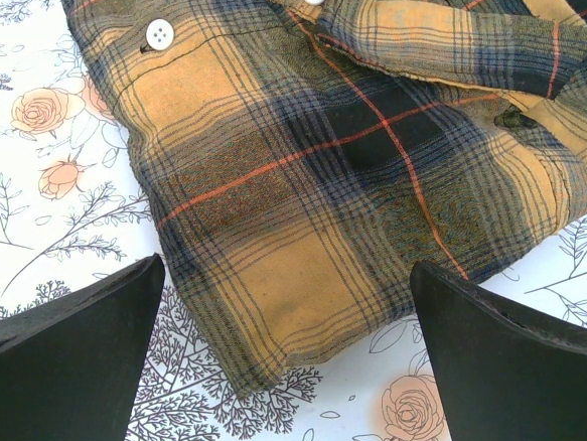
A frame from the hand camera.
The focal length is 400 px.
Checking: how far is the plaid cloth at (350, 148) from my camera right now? Roughly 16 cm
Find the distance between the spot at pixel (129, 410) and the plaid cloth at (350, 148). Roughly 12 cm
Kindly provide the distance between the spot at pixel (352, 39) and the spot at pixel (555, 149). Roughly 10 cm
